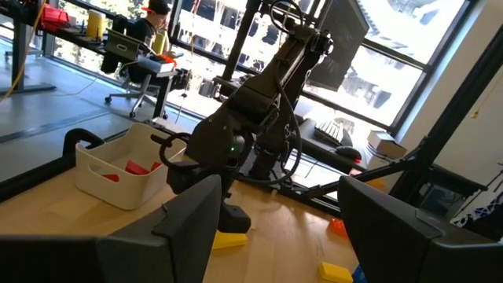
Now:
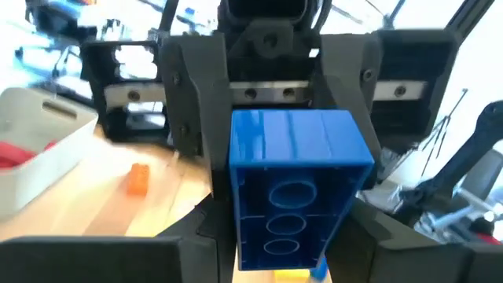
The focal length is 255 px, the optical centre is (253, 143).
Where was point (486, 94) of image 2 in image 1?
out of view
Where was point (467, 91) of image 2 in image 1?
out of view
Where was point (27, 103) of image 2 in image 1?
[141, 135]
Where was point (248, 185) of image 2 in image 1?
moved
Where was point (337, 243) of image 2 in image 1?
on the gripper
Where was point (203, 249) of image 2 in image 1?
on the gripper
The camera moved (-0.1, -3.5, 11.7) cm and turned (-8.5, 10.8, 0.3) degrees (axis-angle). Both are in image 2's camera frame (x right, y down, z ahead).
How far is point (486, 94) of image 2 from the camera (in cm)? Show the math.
Same point in image 1: out of view, so can't triangulate
Depth ≈ 292.7 cm
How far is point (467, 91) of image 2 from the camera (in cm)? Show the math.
Same point in image 1: out of view, so can't triangulate
Depth ≈ 293.1 cm
